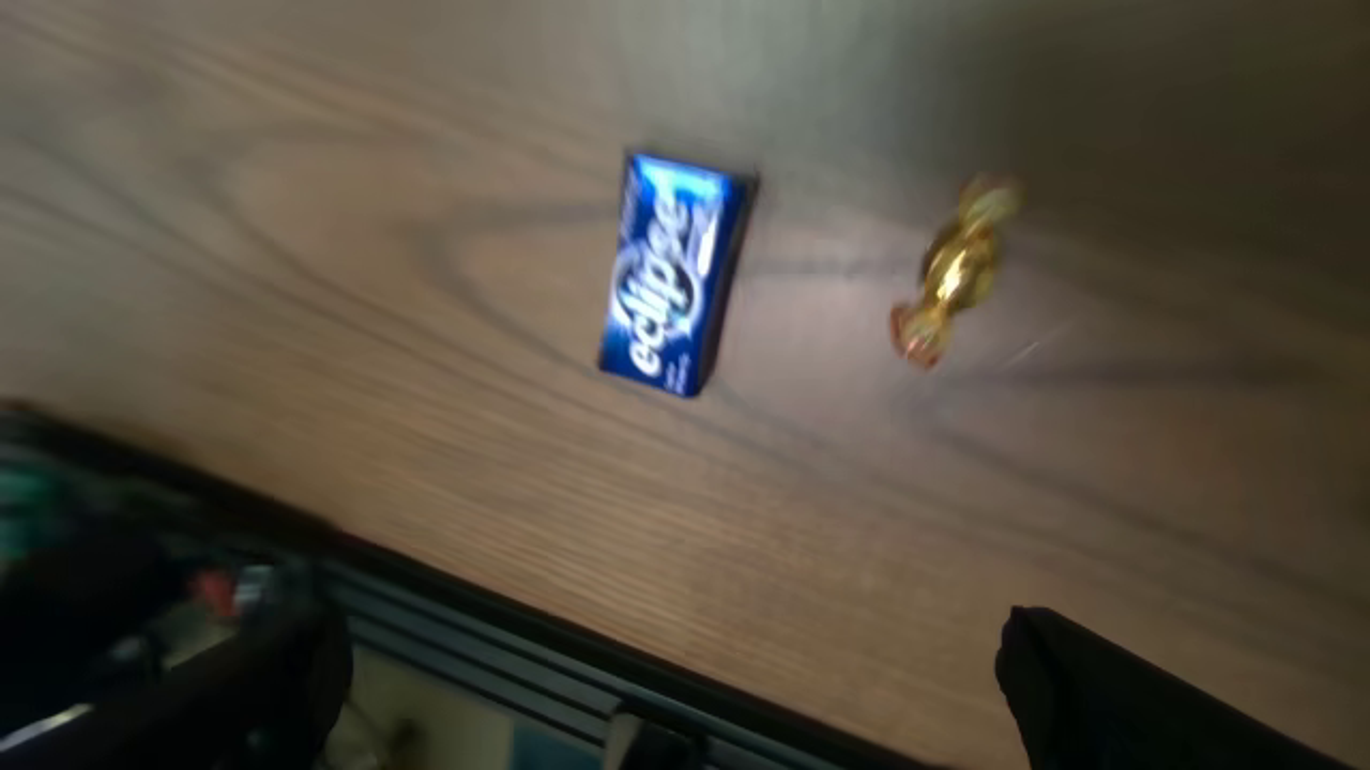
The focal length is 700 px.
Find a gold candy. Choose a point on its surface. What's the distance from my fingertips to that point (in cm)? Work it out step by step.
Where the fingertips would meet: pixel (683, 607), depth ≈ 9.9 cm
Gold candy: pixel (957, 259), depth ≈ 20.8 cm
Forward = object depth - fingertip depth = 20.8 - 9.9 = 10.9 cm
Right of the fingertips ≈ 8.2 cm
Down from the fingertips ≈ -7.0 cm
Straight-line distance = √(forward² + right² + down²) = √(10.9² + 8.2² + (-7.0)²) = 15.3 cm
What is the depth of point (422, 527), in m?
0.338
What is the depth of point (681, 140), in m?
0.226
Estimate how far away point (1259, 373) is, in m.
0.204
